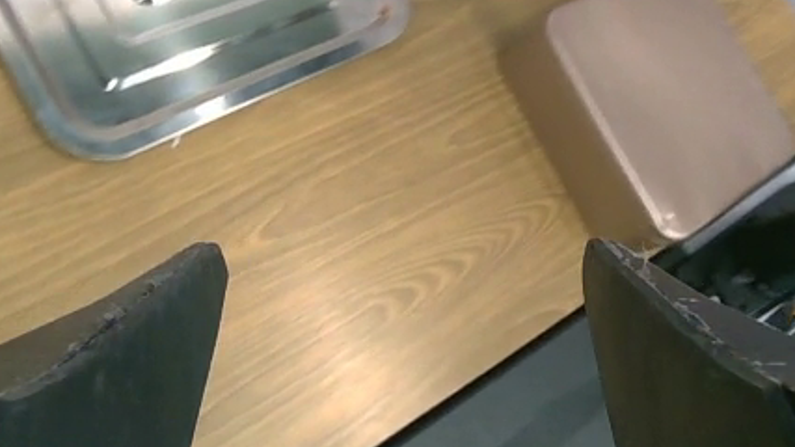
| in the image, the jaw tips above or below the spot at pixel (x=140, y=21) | below |
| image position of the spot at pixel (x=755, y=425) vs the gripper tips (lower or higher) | lower |
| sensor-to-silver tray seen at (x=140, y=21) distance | 44.9 centimeters |
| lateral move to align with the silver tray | 16.4 centimeters to the left |
